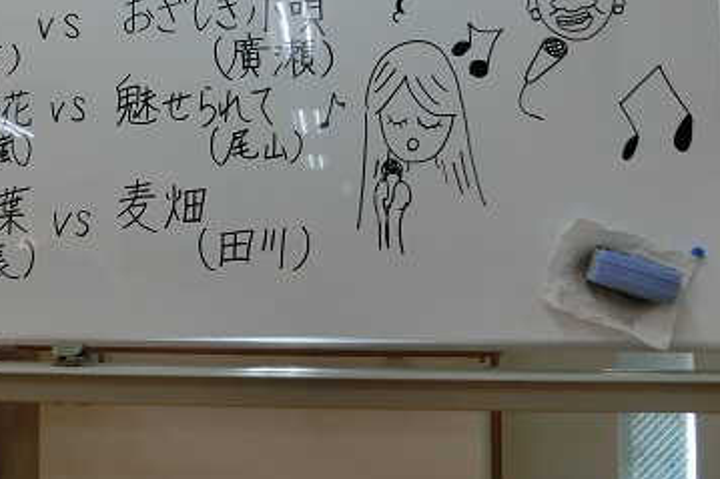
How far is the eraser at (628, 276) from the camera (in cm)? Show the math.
Edge pixels: (589, 261), (680, 291)
Physical size ≈ 15.8 cm
Apparent size = √((680 − 589)² + (291 − 261)²) = 96 px
Focal length ≈ 830 px
Distance = focal length × physical size ÷ apparent size = 830 × 15.8 ÷ 96 = 136.6 cm
